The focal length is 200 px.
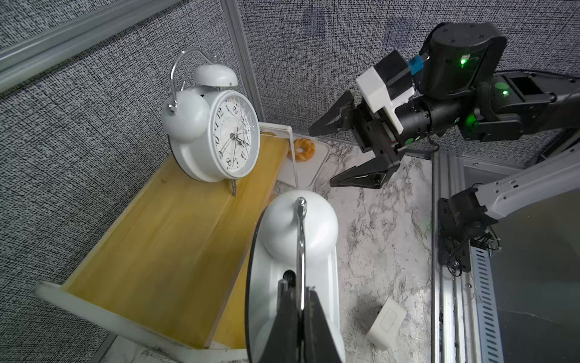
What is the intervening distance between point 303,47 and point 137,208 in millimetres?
621

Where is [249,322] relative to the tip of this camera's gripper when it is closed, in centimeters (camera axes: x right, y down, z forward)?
(-2.3, 1.2, 0.3)

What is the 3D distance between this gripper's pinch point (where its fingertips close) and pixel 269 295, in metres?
0.02

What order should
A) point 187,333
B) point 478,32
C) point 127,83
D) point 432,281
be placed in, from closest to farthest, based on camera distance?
point 187,333
point 478,32
point 127,83
point 432,281

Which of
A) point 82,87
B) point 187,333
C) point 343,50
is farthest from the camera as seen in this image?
point 343,50

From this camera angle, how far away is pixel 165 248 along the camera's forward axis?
0.25 metres

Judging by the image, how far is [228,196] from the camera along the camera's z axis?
0.943 ft

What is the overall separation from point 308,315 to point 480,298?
62.7cm

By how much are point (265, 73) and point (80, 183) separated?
2.013 feet

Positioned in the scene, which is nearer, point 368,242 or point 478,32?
point 478,32

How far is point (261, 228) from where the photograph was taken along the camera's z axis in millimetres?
112

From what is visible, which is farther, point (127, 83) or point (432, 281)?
point (432, 281)

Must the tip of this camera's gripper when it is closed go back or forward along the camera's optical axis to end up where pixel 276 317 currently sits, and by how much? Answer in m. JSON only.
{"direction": "back", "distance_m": 0.020}

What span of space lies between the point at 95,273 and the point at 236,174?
0.648 feet

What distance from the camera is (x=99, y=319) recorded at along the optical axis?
199 mm

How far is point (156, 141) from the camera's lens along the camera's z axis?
546 millimetres

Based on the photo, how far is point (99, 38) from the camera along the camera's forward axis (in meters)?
0.36

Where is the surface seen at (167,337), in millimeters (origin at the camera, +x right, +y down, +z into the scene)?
(-128, 141, 199)

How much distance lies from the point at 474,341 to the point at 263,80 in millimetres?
932

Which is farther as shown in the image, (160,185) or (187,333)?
(160,185)

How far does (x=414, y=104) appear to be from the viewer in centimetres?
27.7

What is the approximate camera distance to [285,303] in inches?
3.18

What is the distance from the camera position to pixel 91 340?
478 millimetres

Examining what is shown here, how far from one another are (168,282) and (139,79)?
466 millimetres

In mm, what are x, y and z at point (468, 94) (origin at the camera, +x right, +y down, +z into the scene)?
(225, -110, 265)

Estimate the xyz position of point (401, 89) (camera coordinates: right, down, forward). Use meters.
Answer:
(0.111, -0.095, 0.215)

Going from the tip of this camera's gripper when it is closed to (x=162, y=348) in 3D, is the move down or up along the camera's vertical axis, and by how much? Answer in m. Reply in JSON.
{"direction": "down", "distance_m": 0.095}
